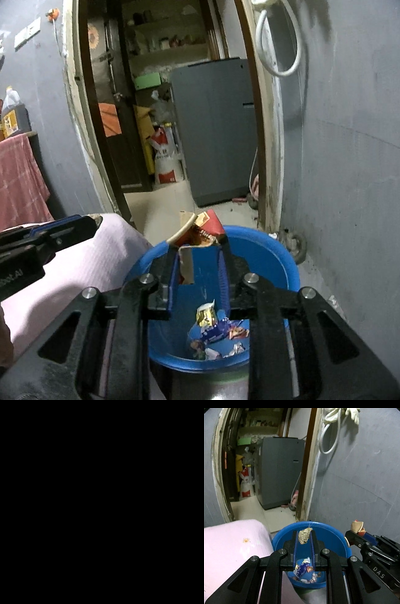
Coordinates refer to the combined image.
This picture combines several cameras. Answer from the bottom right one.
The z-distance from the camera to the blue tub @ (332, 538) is 0.348 m.
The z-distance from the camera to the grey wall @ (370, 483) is 0.447 m.
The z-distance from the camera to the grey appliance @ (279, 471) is 0.939 m.
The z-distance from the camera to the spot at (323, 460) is 0.697 m.
